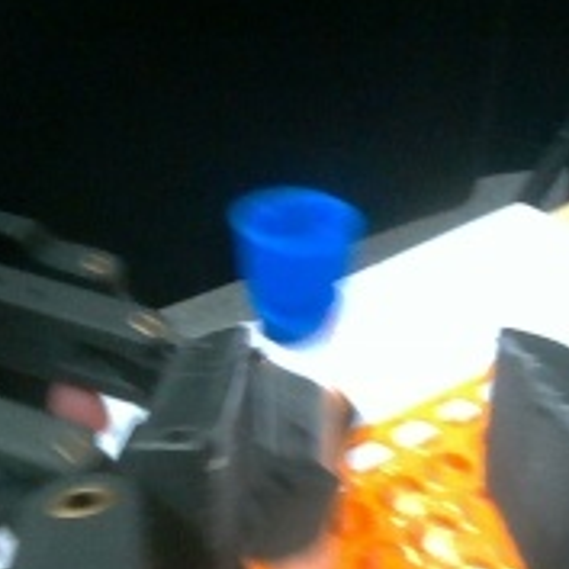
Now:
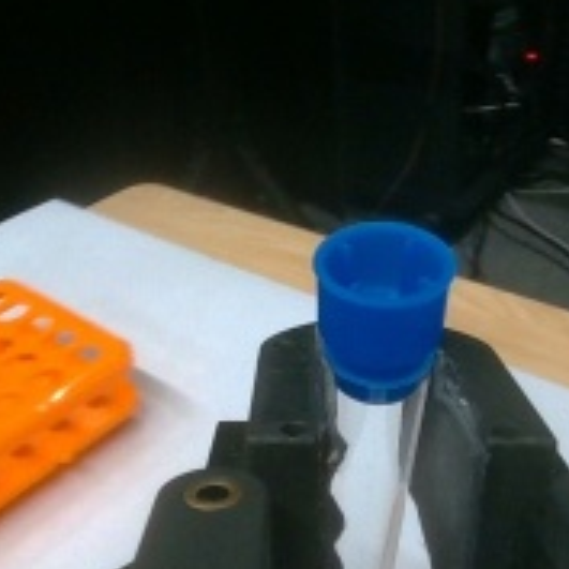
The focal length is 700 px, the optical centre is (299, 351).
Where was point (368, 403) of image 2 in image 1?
moved
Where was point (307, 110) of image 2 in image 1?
out of view
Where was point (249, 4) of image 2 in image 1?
out of view
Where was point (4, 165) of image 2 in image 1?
[376, 119]
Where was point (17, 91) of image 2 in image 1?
[404, 41]
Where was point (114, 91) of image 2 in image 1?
[496, 44]
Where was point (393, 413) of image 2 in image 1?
moved
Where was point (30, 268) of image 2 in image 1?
[511, 295]
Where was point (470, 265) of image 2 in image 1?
out of view
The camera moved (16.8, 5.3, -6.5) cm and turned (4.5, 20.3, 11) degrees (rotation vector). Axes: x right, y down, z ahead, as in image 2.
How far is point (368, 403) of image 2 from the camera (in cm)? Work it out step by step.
Same point in image 1: it moved, so can't triangulate
Depth by eye: about 7.8 cm
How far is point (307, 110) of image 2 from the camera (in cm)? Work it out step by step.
Same point in image 1: out of view, so can't triangulate
Depth by eye: about 152.4 cm
